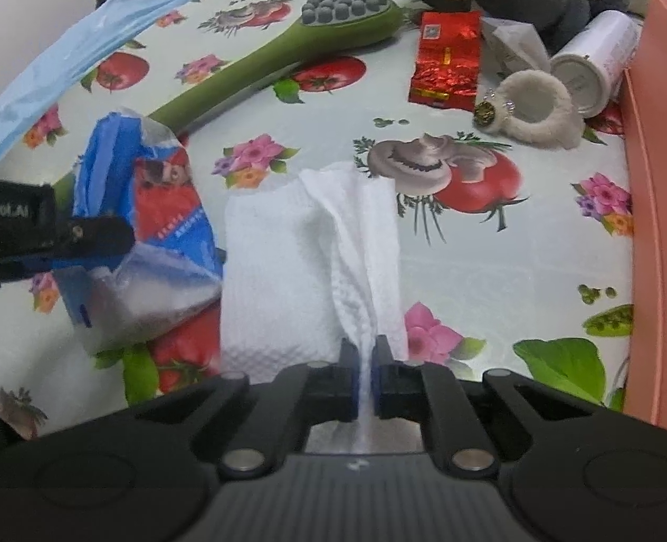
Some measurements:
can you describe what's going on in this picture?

a black gripper is pinching a piece of white textured tissue over a table cover printed with vegetables and flowers. to the left another black gripper part is by a blue and red plastic pack, and a green handle runs up behind it. a shiny red packet, a fluffy cream band and a white cylinder sit near the top right.

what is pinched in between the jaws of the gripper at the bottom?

tissue

Where along the depth axis is the white can seen at (597,59), counting from the camera, in cm? A rough figure will do.

22

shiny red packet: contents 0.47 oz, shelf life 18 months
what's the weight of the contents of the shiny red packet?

the contents weigh 0.47 oz.

From this vantage point, how far off is the white paper tissue seen at (275,265), in cm? A rough figure will do.

18

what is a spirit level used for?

it's used to check whether a surface is perfectly horizontal or vertical.

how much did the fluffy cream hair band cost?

i can't tell its price from a photo.

